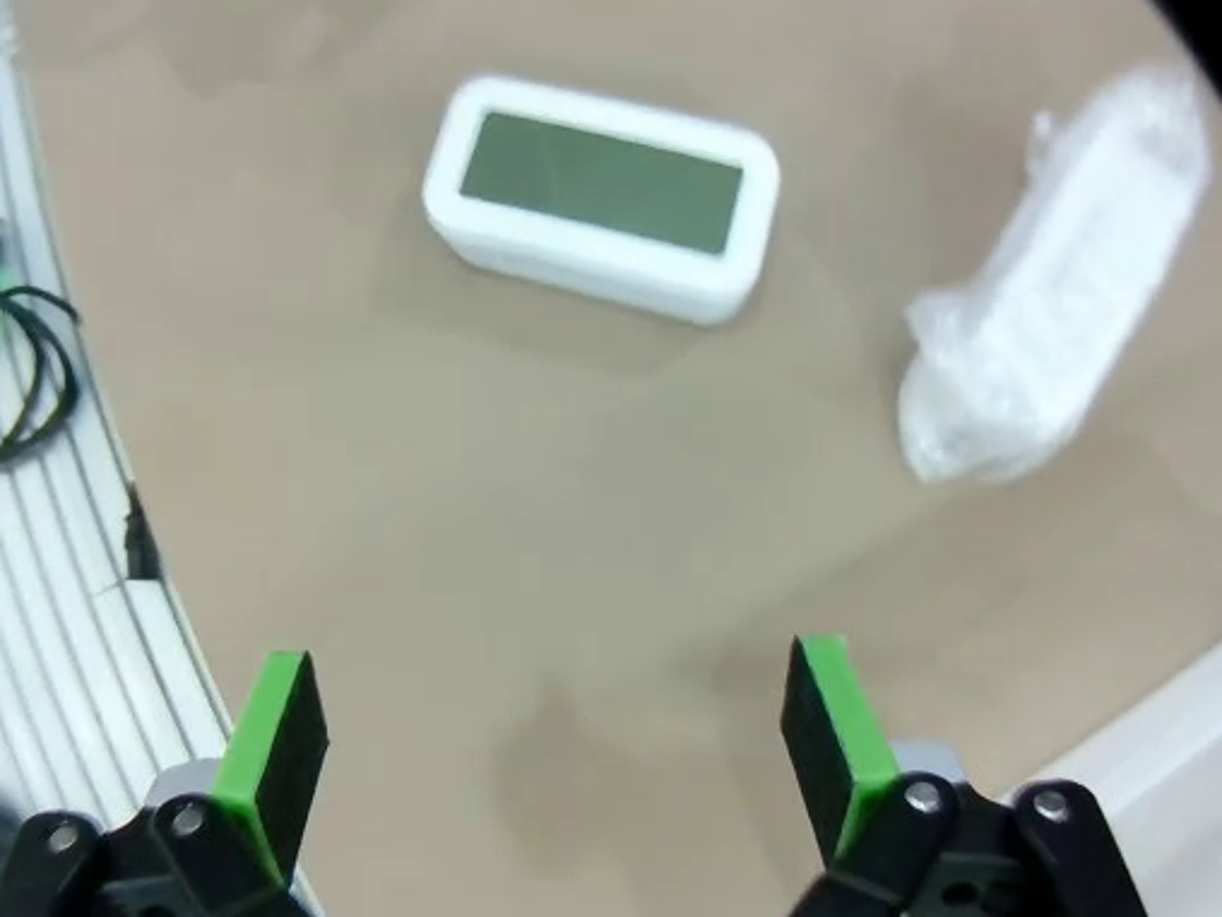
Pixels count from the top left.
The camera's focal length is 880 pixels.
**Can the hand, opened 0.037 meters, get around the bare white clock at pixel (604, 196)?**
No

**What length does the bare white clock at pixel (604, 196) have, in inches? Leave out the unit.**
5.4

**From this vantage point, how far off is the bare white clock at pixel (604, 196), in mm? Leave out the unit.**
334

